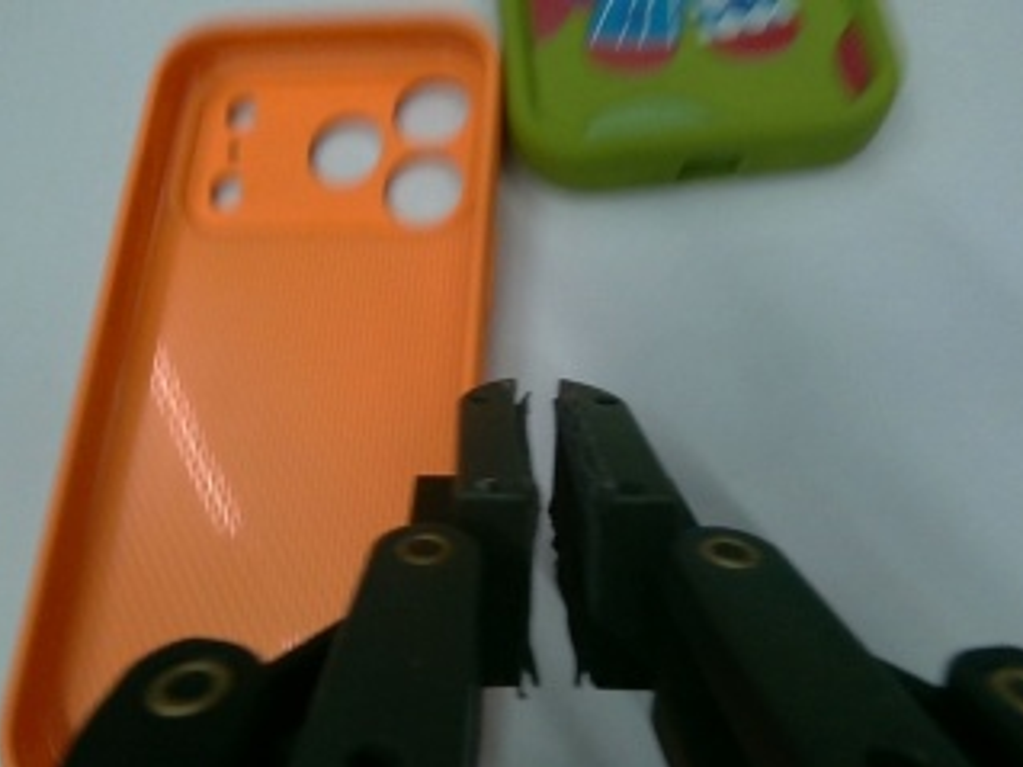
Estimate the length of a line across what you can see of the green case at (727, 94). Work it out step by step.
True size ~ 7.1 cm
Edge pixels: (508, 94), (893, 94)
Size in pixels = 893 - 508 = 385 px
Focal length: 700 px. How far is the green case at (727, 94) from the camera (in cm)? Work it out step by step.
Depth = focal length * true size / size in pixels = 700 * 7.1 / 385 = 12.9 cm
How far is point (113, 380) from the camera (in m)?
0.138
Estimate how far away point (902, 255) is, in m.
0.129
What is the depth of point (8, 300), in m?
0.154
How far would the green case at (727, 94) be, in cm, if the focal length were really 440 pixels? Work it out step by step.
Depth = focal length * true size / size in pixels = 440 * 7.1 / 385 = 8.1 cm
